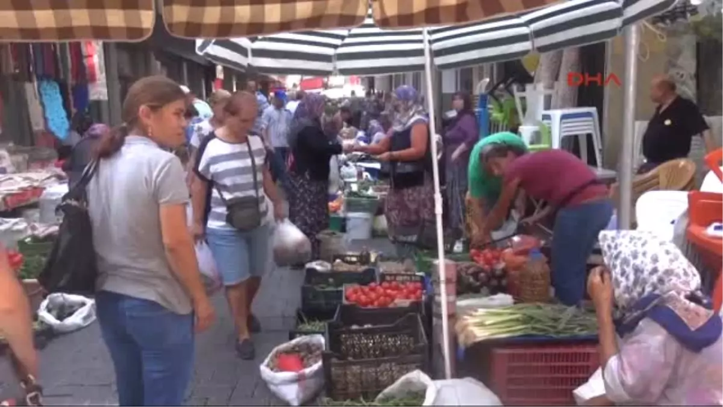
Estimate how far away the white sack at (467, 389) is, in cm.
205.9
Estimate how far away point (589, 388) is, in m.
3.268
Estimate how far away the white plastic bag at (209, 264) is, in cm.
522.7
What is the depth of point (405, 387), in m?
2.789
